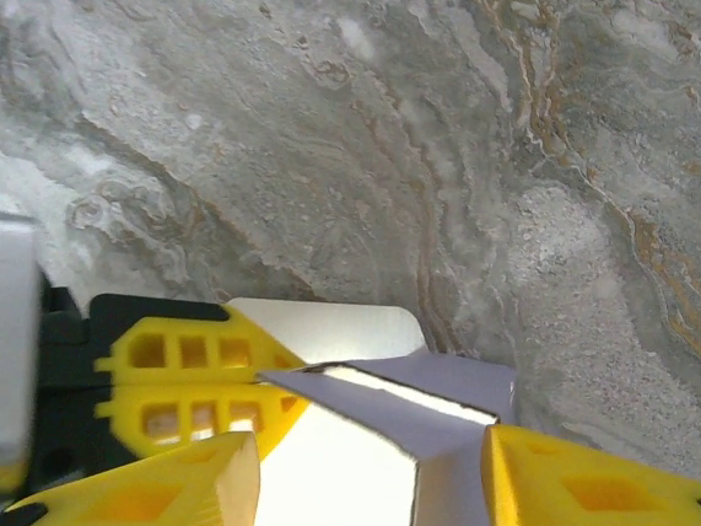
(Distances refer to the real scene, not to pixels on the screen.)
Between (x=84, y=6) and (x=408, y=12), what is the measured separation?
229 mm

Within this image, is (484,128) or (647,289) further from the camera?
(484,128)

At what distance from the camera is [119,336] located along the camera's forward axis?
12.8 centimetres

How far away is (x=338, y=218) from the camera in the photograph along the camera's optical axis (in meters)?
0.282

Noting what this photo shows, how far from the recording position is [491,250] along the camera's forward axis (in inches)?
10.22

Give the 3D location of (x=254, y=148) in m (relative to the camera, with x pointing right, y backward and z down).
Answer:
(-0.059, -0.299, -0.071)

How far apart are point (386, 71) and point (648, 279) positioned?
0.184 metres

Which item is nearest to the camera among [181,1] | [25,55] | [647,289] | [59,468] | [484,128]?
[59,468]

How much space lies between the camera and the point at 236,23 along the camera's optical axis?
12.14 inches

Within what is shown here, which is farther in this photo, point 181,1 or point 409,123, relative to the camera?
point 181,1

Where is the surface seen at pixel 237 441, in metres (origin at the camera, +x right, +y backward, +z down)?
(-0.020, -0.085, 0.032)

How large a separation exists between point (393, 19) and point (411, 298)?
16.5 cm

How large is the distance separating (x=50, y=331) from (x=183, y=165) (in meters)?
0.209

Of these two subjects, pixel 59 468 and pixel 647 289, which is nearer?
pixel 59 468

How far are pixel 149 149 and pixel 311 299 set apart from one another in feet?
0.488

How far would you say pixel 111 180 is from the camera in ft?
1.057

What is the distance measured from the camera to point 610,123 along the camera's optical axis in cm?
24.9

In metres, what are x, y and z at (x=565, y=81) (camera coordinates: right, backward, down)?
(0.117, -0.257, -0.098)

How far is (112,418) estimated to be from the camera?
4.62 inches

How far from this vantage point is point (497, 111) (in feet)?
0.867

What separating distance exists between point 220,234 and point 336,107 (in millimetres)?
105

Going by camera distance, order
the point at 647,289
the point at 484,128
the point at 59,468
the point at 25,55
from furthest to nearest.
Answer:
the point at 25,55 > the point at 484,128 > the point at 647,289 > the point at 59,468

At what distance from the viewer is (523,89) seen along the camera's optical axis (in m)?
0.262
